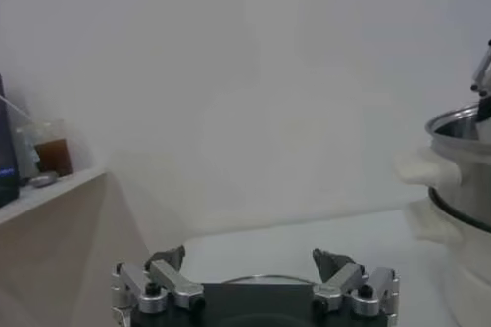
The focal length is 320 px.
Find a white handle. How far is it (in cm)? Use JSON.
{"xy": [422, 168], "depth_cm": 29.5}
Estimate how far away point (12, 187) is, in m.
0.591
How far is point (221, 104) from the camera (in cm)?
67.7
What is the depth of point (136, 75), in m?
0.697
